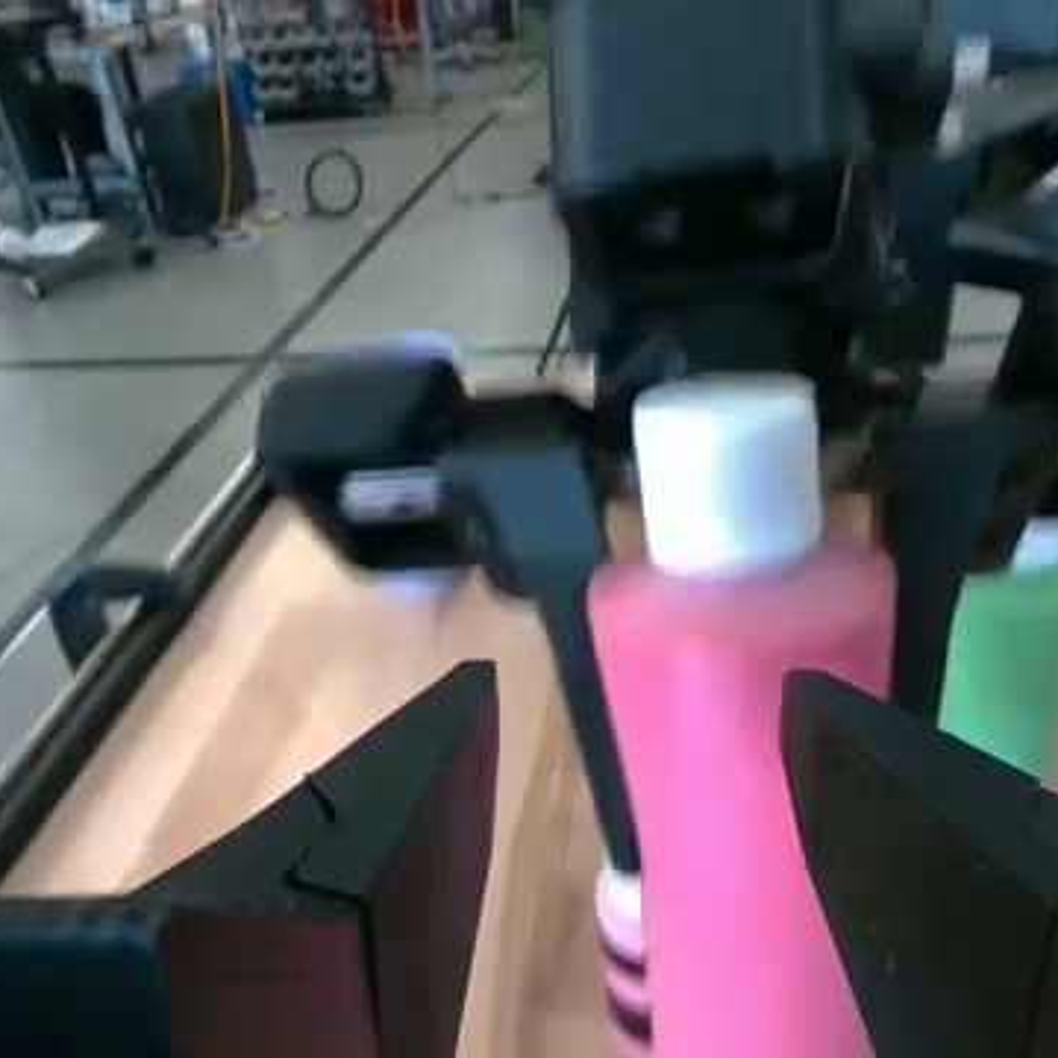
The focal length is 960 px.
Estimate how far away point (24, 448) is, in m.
2.613
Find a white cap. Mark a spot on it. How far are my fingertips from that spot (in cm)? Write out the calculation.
Where the fingertips would meet: at (643, 704), depth: about 11.0 cm
White cap: at (724, 468), depth: about 13.6 cm
Ahead = object depth - fingertip depth = 13.6 - 11.0 = 2.6 cm
Right of the fingertips: about 1.4 cm
Down from the fingertips: about -2.9 cm
Distance = sqrt(ahead^2 + right^2 + down^2) = sqrt(2.6^2 + 1.4^2 + (-2.9)^2) = 4.1 cm
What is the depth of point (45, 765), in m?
0.432
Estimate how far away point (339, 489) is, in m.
0.200
